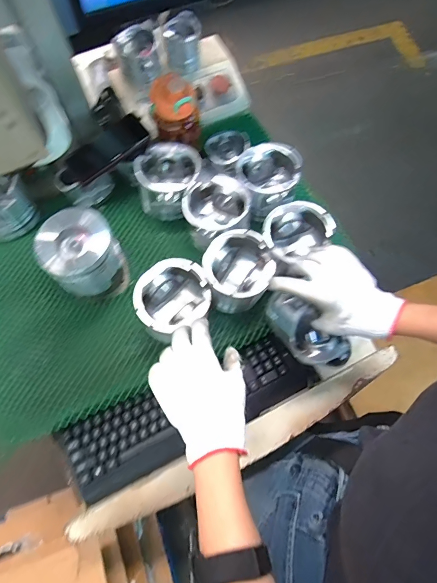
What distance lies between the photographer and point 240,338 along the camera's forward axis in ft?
2.093

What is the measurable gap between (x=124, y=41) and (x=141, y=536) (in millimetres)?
1209

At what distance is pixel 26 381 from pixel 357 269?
542mm

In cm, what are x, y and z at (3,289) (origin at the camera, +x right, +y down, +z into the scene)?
(-38.7, -0.3, 65.1)

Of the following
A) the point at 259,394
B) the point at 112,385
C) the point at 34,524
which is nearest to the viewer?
the point at 112,385

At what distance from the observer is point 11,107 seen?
0.869 ft

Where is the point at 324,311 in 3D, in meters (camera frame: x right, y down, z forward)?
(0.146, 0.026, 0.513)

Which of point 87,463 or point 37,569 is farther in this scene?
point 37,569

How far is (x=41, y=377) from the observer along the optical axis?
1.979 ft

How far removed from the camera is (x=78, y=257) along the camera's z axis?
21.85 inches

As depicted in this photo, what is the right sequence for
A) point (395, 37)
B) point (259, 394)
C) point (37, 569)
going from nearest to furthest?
point (259, 394) < point (37, 569) < point (395, 37)

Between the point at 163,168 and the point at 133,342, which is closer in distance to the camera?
the point at 133,342

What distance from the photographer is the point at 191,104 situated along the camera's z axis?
622 millimetres

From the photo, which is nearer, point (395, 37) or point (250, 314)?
point (250, 314)

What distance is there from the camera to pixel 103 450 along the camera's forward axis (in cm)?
64.2

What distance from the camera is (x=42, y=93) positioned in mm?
562

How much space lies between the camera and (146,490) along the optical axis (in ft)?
2.086

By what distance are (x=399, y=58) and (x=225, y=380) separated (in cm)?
227.6

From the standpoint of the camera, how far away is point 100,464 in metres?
0.637

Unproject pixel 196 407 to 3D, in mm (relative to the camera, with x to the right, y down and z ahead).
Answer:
(-25, 130, 420)

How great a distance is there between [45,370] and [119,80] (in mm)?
597

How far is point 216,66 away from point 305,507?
32.11 inches

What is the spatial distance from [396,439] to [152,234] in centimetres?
53.7
